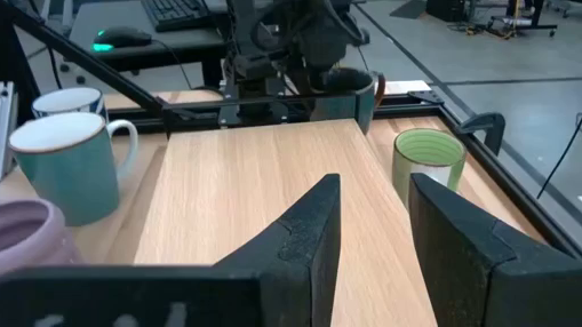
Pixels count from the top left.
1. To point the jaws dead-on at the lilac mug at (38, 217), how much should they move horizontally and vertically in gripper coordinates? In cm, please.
Left 30.1 cm; down 15.1 cm
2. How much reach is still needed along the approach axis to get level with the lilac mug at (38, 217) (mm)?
203 mm
